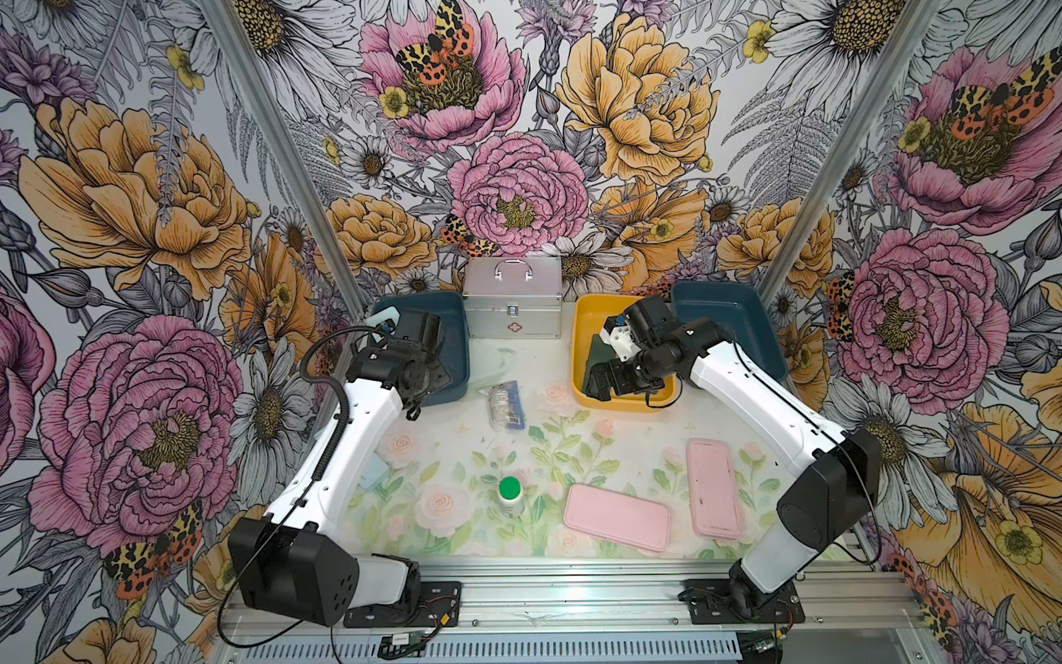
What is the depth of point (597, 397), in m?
0.750
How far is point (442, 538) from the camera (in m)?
0.830
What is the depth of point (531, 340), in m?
1.160
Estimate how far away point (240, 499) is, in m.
0.782
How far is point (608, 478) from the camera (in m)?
0.910
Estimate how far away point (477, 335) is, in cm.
116.4
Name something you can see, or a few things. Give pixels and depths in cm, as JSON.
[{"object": "green cap white bottle", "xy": [510, 491], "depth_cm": 79.1}, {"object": "small clear packet", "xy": [505, 410], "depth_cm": 98.4}]
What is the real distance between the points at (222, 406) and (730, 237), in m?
1.186
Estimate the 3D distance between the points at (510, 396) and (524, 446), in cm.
13.2
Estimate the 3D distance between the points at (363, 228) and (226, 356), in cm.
46.7
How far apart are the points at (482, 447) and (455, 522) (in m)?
0.170
